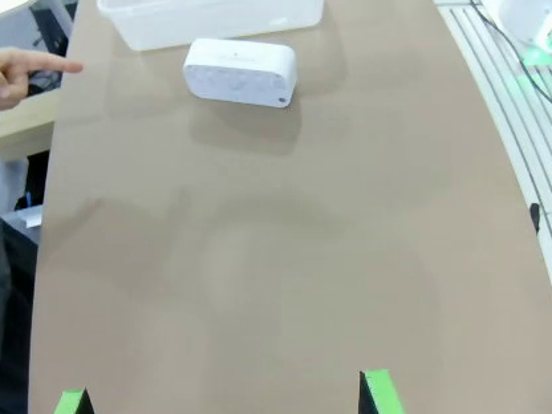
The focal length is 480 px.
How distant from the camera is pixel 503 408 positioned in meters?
0.427

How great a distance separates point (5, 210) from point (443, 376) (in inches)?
63.02

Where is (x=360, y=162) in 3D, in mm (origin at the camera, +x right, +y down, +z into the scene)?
(101, -54, 572)

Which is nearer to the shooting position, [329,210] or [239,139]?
[329,210]

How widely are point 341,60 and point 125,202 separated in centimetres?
35.1

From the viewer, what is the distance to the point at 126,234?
54.7 cm

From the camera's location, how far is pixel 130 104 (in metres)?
0.645

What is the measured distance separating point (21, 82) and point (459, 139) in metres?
0.545

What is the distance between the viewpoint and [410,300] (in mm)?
489

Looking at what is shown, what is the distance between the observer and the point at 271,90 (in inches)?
23.19

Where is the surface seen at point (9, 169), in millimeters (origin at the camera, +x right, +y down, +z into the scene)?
(-999, -164, 1634)

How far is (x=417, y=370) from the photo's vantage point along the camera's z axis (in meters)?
0.453

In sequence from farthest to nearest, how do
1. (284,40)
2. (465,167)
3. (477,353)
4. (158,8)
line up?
1. (284,40)
2. (158,8)
3. (465,167)
4. (477,353)

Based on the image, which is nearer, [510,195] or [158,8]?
[510,195]

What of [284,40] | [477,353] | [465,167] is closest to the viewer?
[477,353]

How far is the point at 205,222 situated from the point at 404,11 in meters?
0.455

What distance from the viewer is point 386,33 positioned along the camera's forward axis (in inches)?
26.57

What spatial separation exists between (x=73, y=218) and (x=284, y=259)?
0.268 m

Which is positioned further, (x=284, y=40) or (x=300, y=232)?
(x=284, y=40)

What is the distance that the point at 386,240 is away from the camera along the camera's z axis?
20.56 inches

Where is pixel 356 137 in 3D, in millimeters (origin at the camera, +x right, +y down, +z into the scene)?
(100, -87, 590)

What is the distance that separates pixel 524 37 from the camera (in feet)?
2.717

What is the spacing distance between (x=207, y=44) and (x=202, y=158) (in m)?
0.148
